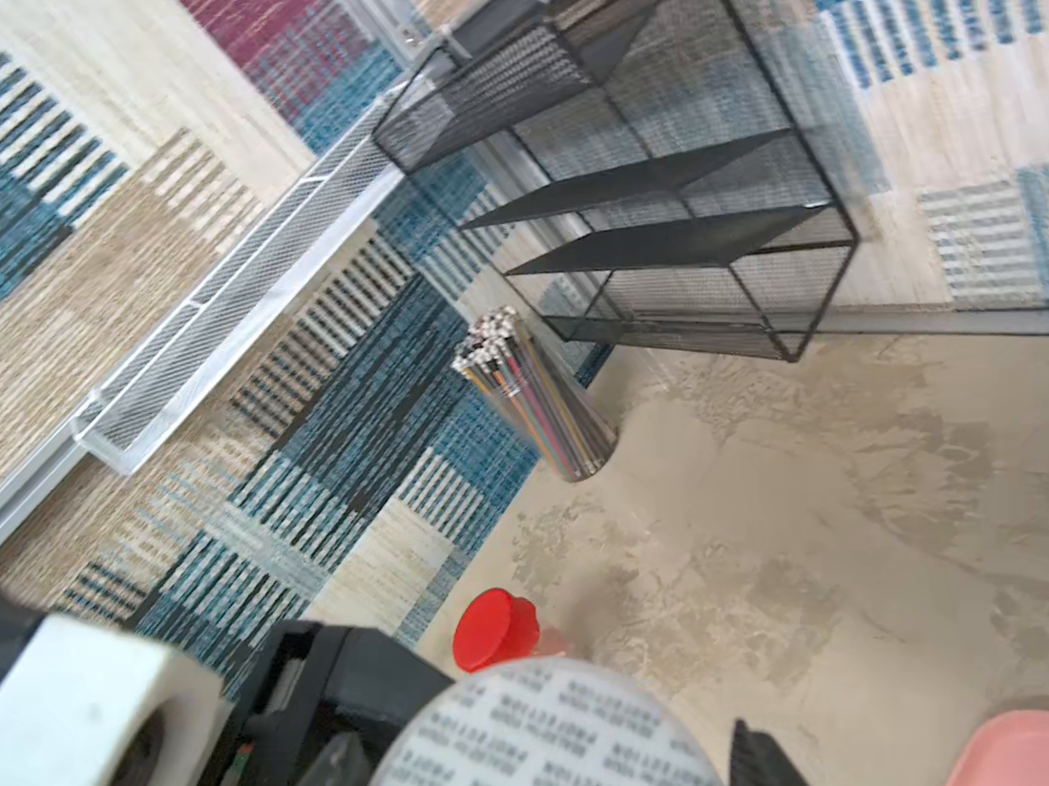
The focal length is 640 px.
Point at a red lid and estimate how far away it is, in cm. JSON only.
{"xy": [494, 637], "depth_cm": 49.5}
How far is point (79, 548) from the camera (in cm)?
61.7
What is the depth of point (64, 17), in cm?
56.4
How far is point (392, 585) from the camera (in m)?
0.798
